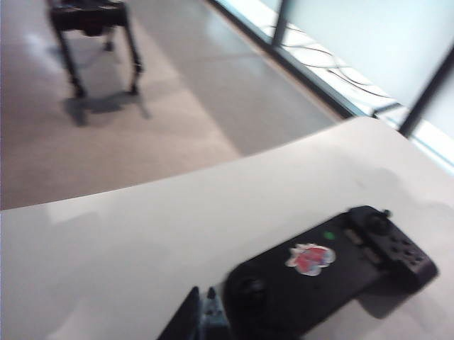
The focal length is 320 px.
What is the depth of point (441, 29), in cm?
128.6
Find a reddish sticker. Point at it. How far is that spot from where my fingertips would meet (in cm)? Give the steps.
Where the fingertips would meet: at (201, 299), depth ~ 9.5 cm
Reddish sticker: at (310, 258), depth ~ 33.1 cm
Forward = object depth - fingertip depth = 33.1 - 9.5 = 23.6 cm
Right of the fingertips ~ 8.8 cm
Down from the fingertips ~ 5.2 cm
Distance = sqrt(forward**2 + right**2 + down**2) = sqrt(23.6**2 + 8.8**2 + 5.2**2) = 25.7 cm
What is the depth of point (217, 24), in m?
2.518
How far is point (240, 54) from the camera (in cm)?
222.5
